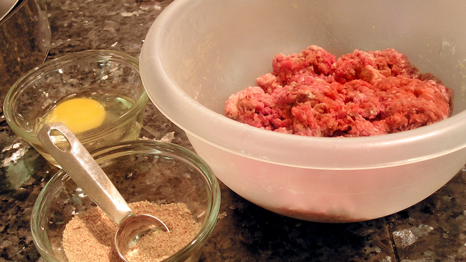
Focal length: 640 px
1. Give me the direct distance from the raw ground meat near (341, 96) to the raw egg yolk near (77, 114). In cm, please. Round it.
19 cm
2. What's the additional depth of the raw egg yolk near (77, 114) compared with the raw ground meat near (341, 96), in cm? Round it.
6 cm
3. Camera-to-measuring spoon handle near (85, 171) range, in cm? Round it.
36 cm
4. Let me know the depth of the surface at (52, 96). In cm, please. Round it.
47 cm
